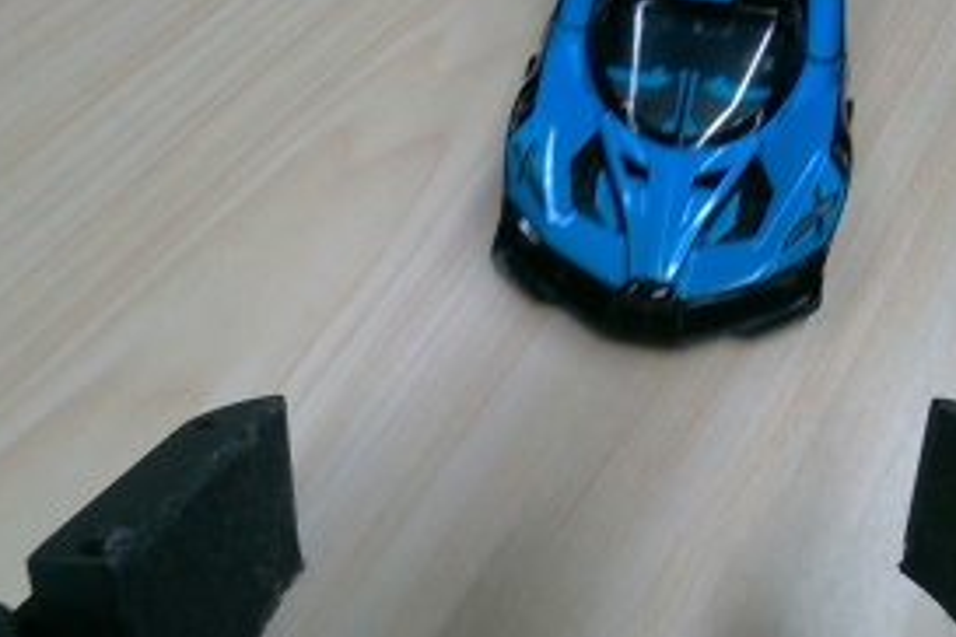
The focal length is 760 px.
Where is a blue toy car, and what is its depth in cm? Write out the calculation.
Position in the image: (677, 148)
Opposite edges: (506, 154), (849, 154)
Span in the image = 849 - 506 = 343 px
Physical span: about 6.7 cm
Distance = focal length * physical span / span in the image = 760 * 6.7 / 343 = 14.8 cm
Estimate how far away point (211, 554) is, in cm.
7.5
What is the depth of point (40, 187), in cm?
17.7
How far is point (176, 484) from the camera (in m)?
0.073
